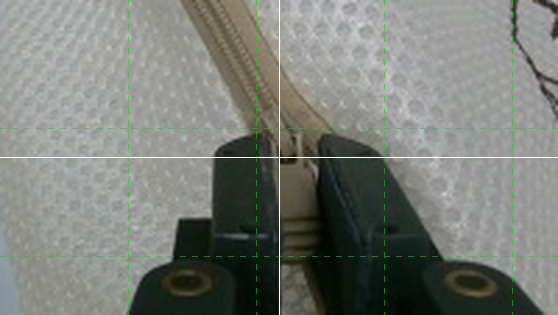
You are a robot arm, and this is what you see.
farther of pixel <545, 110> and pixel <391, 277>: pixel <545, 110>
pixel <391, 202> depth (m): 0.083
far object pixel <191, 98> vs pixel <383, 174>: pixel <191, 98>
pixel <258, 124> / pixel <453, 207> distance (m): 0.038
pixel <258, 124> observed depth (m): 0.109
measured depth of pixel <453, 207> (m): 0.110
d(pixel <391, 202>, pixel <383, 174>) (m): 0.008
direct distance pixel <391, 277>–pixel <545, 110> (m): 0.104
